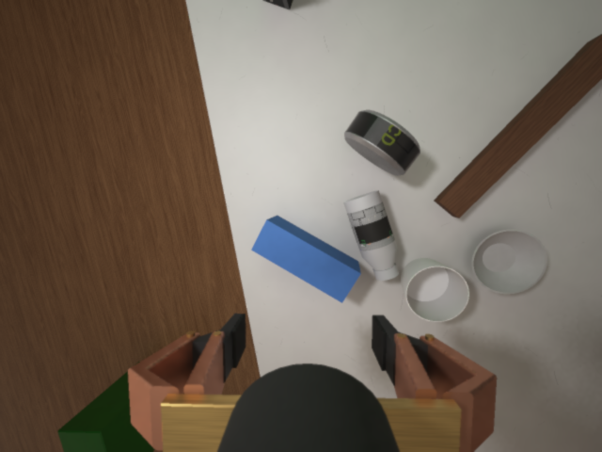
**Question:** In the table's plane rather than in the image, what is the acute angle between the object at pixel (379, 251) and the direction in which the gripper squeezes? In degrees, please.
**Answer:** 70

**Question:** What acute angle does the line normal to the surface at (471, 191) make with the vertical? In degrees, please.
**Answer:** 0

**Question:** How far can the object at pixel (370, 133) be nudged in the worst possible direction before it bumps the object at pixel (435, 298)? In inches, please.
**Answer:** 4

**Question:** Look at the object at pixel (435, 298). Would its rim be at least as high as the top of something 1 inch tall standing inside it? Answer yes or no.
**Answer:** yes

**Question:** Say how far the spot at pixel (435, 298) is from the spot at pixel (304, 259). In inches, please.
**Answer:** 8

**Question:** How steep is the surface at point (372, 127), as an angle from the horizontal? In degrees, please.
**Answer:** 24

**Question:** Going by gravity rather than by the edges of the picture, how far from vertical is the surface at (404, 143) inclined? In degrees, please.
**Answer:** 63

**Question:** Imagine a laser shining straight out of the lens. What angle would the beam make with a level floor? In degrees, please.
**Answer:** 77

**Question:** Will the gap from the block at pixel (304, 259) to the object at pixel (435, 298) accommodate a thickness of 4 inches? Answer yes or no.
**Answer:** no

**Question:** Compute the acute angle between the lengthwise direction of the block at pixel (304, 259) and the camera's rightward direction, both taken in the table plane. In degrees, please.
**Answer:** 28

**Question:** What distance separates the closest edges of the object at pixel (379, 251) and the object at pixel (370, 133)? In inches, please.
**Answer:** 1

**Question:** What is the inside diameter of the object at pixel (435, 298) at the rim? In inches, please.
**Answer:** 3

